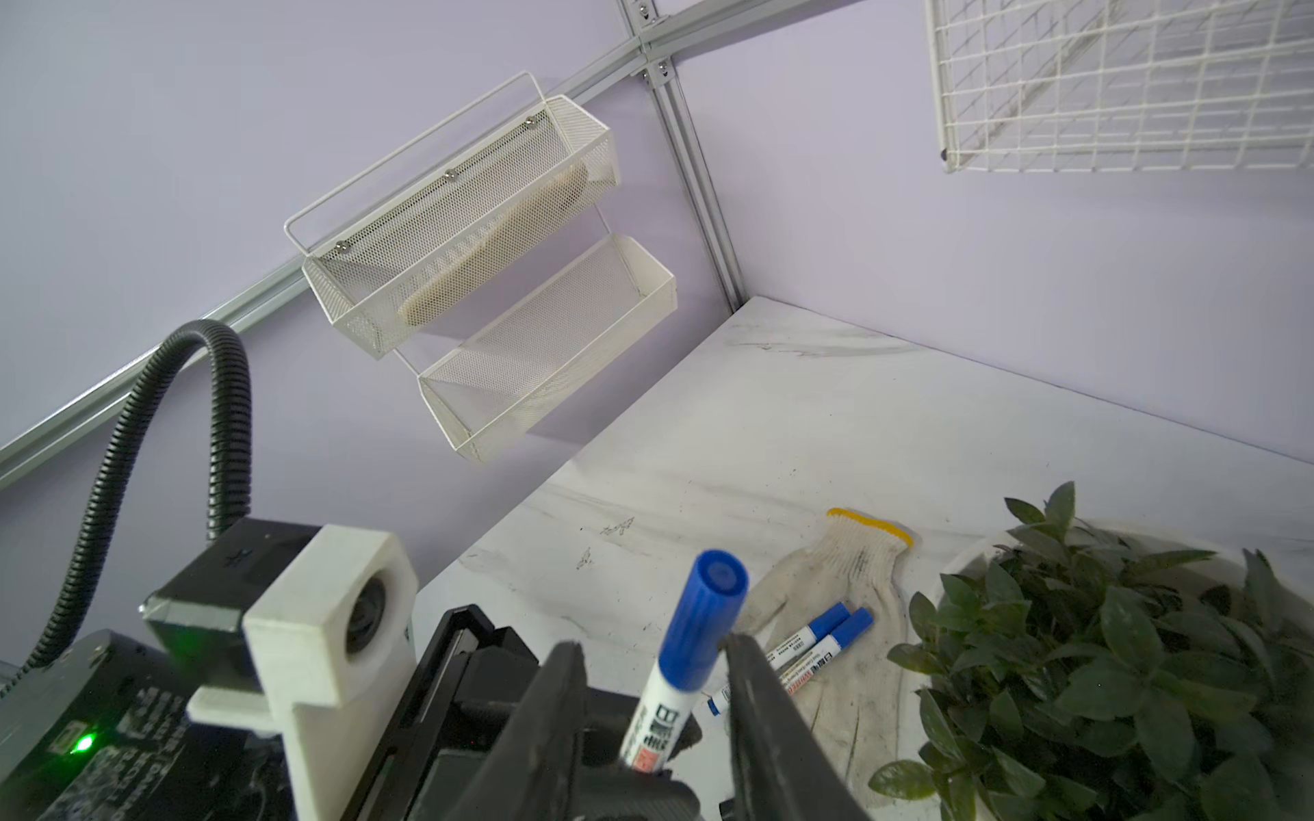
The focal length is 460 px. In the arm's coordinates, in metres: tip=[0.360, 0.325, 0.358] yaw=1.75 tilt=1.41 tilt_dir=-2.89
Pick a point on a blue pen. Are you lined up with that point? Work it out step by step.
Blue pen: at (659, 728)
Going straight down, the gripper lands at: (680, 702)
Gap right in the picture ≈ -0.013 m
Gap up in the picture ≈ 0.002 m
Picture right, in the arm's axes = (cos(yaw), sin(yaw)) = (cos(1.75), sin(1.75)) = (-0.178, 0.984)
Picture up, in the arm's axes = (-sin(yaw), cos(yaw)) = (-0.984, -0.178)
Move = gap right × picture right + gap up × picture up = -0.013 × (-0.178, 0.984) + 0.002 × (-0.984, -0.178) = (0.000, -0.013) m
Goal = tip + move = (0.360, 0.325) + (0.000, -0.013) = (0.360, 0.312) m
Length of the move = √(0.000² + (-0.013)²) = 0.013 m
Lined up (within 0.02 m)? 0.013 < 0.02, so yes
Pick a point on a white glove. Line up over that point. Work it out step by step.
White glove: at (846, 702)
Going straight down, the gripper lands at: (680, 702)
Gap right in the picture ≈ 0.024 m
Gap up in the picture ≈ 0.103 m
Picture right, in the arm's axes = (cos(yaw), sin(yaw)) = (cos(1.75), sin(1.75)) = (-0.178, 0.984)
Picture up, in the arm's axes = (-sin(yaw), cos(yaw)) = (-0.984, -0.178)
Move = gap right × picture right + gap up × picture up = 0.024 × (-0.178, 0.984) + 0.103 × (-0.984, -0.178) = (-0.106, 0.005) m
Goal = tip + move = (0.360, 0.325) + (-0.106, 0.005) = (0.254, 0.330) m
Length of the move = √((-0.106)² + 0.005²) = 0.106 m
Lined up already (within 0.02 m)? 0.106 ≥ 0.02, so no
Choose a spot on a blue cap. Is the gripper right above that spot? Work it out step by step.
Blue cap: at (855, 625)
Going straight down, the gripper lands at: (680, 702)
Gap right in the picture ≈ 0.048 m
Gap up in the picture ≈ 0.149 m
Picture right, in the arm's axes = (cos(yaw), sin(yaw)) = (cos(1.75), sin(1.75)) = (-0.178, 0.984)
Picture up, in the arm's axes = (-sin(yaw), cos(yaw)) = (-0.984, -0.178)
Move = gap right × picture right + gap up × picture up = 0.048 × (-0.178, 0.984) + 0.149 × (-0.984, -0.178) = (-0.155, 0.021) m
Goal = tip + move = (0.360, 0.325) + (-0.155, 0.021) = (0.205, 0.346) m
Length of the move = √((-0.155)² + 0.021²) = 0.156 m
Lined up (within 0.02 m)? 0.156 ≥ 0.02, so no
